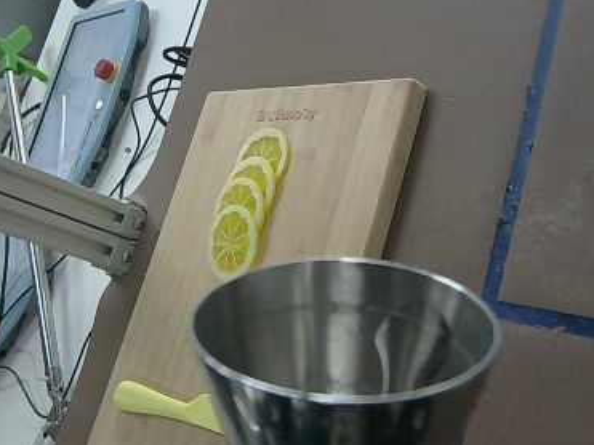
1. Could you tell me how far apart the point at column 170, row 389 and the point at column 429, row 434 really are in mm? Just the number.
428
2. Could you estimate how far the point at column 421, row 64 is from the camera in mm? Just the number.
520
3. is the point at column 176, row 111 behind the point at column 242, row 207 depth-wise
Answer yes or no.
yes
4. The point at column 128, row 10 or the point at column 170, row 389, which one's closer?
point at column 170, row 389
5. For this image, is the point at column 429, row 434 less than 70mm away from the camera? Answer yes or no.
no
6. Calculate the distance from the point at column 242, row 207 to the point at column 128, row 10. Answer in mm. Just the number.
624
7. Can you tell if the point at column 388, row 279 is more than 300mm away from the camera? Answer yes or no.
no
